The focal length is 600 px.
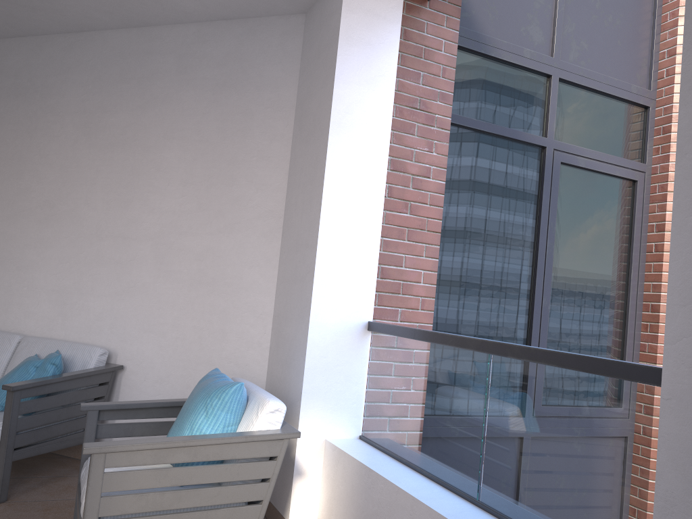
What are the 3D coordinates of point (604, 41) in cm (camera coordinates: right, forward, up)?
(185, 428, 156)

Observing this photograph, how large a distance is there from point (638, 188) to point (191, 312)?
3261 mm

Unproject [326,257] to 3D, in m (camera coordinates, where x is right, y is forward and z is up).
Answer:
(-0.10, 3.02, 0.01)

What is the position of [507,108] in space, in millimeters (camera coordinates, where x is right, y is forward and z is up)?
(1050, 3903, 984)

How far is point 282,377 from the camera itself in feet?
10.6

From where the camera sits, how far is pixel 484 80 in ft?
12.6

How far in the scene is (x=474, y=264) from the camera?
3.77 meters

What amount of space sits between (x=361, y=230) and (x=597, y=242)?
2020mm

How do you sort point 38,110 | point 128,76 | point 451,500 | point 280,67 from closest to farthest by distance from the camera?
point 451,500 < point 280,67 < point 128,76 < point 38,110

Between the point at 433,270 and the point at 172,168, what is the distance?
1.81m

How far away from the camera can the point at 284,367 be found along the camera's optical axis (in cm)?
323

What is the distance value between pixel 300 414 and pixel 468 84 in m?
2.28

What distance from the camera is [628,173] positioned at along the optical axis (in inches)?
170

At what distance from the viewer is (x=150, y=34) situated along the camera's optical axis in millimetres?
4032

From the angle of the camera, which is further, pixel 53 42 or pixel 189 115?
pixel 53 42

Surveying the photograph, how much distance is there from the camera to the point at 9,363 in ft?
12.6

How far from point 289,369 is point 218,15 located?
227 centimetres

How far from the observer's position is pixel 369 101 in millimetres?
3141

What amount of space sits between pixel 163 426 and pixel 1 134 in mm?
2823

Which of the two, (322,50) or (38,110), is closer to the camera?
(322,50)

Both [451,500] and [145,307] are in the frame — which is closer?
[451,500]

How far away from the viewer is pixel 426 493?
2271 mm

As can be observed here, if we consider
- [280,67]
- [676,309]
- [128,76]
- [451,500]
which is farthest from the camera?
[128,76]
